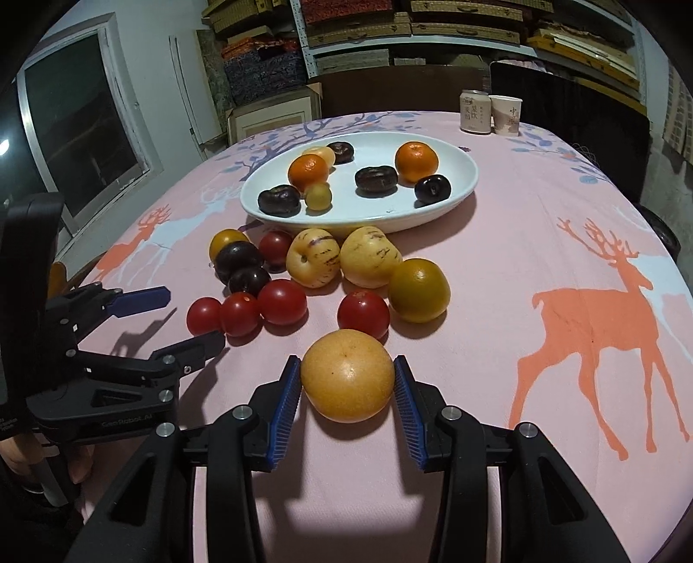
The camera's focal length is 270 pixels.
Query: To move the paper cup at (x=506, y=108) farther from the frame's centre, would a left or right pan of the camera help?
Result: left
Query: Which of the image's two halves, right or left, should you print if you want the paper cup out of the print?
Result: left
